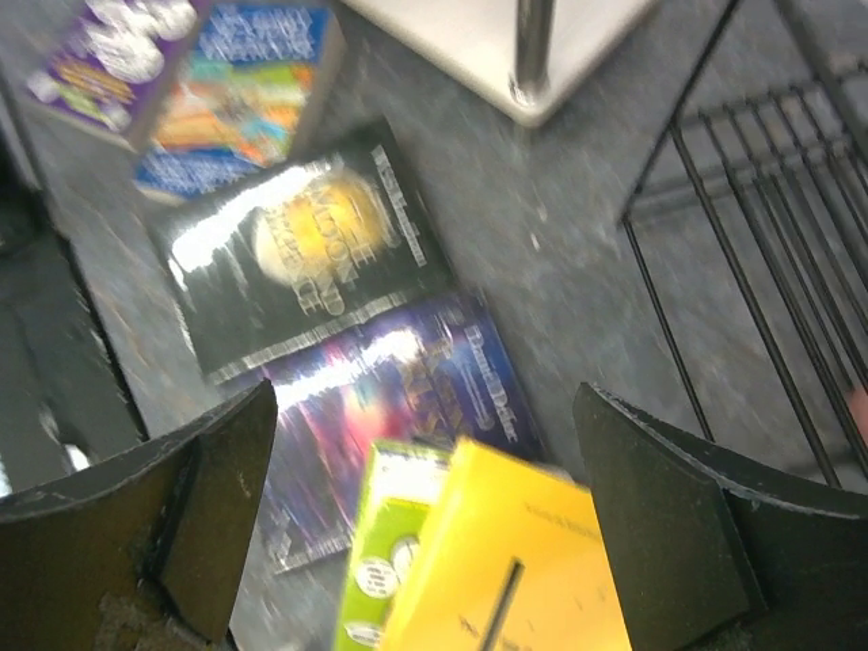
<question>In the camera's view, which direction should the gripper travel to reach the yellow book, left or right?</question>
<answer>right</answer>
<question>To slide the cover at column 285, row 258 to the nearest side edge of the photo, which way should it move, left or right?</question>
<answer>left</answer>
